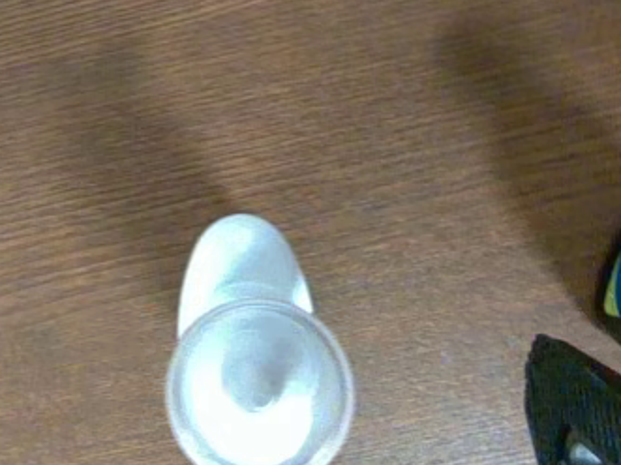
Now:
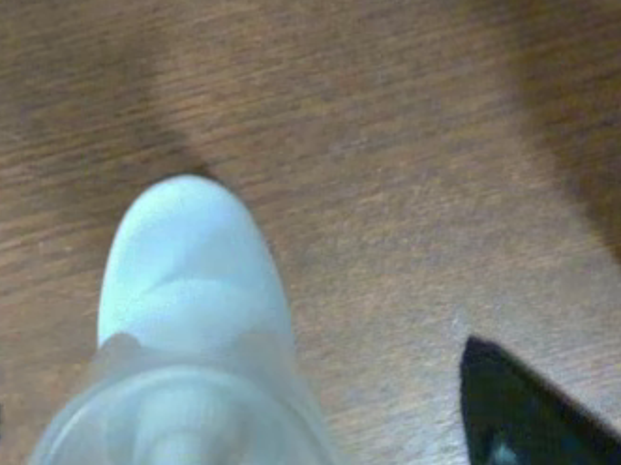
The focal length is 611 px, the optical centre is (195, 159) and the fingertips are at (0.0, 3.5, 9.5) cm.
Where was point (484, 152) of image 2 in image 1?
[468, 214]
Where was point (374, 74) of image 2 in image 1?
[380, 147]
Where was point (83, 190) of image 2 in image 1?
[142, 229]
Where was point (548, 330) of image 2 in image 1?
[519, 364]
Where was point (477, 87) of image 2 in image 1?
[462, 161]
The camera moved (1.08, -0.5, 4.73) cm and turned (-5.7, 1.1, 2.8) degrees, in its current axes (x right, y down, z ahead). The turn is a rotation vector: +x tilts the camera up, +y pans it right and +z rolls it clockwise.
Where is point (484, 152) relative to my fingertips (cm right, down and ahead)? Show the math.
Same point in image 1: (468, 214)
Lens distortion: small
With the camera's turn undone = (468, 214) rotated by (5.7, -1.1, -2.8) degrees = (454, 140)
Shift in x = 454 - 484 = -30 px
Pixels from centre = 454 - 195 = 259 px
Depth = (focal length × move right - pixels from centre × move ahead) / shift = (611 × 1.08 - 259 × 4.73) / (-30) = (659.88 - 1225.07) / (-30) = -565.19 / (-30) = 18.8 cm
Right of the camera = (x - centre x) × depth / focal length = (484 - 195) × 18.8 / 611 = 8.9 cm
Down from the camera = (y - centre y) × depth / focal length = (152 - 159) × 18.8 / 611 = -0.2 cm
From the fingertips = (right, down, depth) - fingertips = (8.9, -0.2, 18.8) - (0.0, 3.5, 9.5) = (8.9, -3.7, 9.3) cm
If I closed now, would that point be between the fingertips? no
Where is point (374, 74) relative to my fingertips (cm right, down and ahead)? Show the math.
Same point in image 1: (380, 147)
Lens distortion: small
With the camera's turn undone = (380, 147) rotated by (5.7, -1.1, -2.8) degrees = (366, 77)
Shift in x = 366 - 374 = -8 px, too small to triangulate
Depth by eye ≈ 18.9 cm
Right of the camera = (x - centre x) × depth / focal length = (374 - 195) × 18.9 / 611 = 5.5 cm
Down from the camera = (y - centre y) × depth / focal length = (74 - 159) × 18.9 / 611 = -2.6 cm
From the fingertips = (right, down, depth) - fingertips = (5.5, -2.6, 18.9) - (0.0, 3.5, 9.5) = (5.5, -6.1, 9.4) cm
If I closed now, would that point be between the fingertips? no
